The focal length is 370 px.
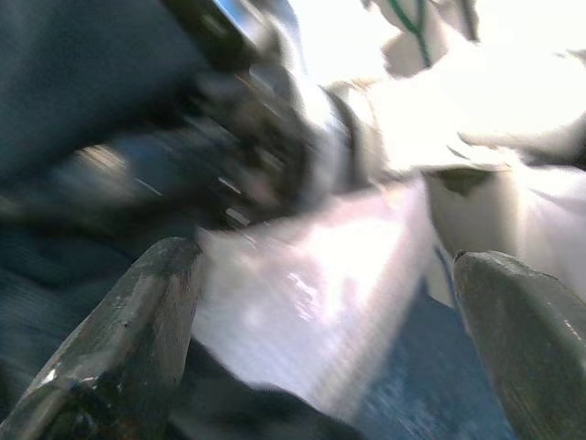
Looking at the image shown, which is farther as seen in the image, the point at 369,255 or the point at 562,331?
the point at 369,255

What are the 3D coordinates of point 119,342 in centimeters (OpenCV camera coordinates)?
(-2.9, 2.0, 6.0)

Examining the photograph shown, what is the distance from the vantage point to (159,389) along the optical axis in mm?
70

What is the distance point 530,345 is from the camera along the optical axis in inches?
2.73

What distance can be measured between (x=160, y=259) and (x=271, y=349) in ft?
0.64

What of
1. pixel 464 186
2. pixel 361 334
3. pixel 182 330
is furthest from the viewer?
pixel 464 186

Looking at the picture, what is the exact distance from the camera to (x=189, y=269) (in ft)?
0.27

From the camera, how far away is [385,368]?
0.34m

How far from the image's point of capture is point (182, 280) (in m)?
0.08

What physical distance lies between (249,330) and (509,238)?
36.8cm

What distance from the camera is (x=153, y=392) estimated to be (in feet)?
0.22

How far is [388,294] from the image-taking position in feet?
1.16

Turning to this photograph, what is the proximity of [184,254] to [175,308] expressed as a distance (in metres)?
0.01

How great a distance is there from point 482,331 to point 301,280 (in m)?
0.20

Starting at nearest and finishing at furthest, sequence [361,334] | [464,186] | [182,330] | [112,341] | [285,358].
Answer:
[112,341], [182,330], [285,358], [361,334], [464,186]

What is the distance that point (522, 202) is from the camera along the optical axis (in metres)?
0.37

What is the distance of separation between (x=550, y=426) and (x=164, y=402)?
0.07 meters

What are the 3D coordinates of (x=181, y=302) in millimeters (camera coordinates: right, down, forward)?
(-24, 17, 78)

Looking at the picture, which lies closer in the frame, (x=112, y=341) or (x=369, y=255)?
(x=112, y=341)

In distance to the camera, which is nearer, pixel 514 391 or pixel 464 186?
pixel 514 391

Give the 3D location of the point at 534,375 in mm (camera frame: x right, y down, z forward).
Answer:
(44, 29, 69)

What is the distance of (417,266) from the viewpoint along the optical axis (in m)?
0.40
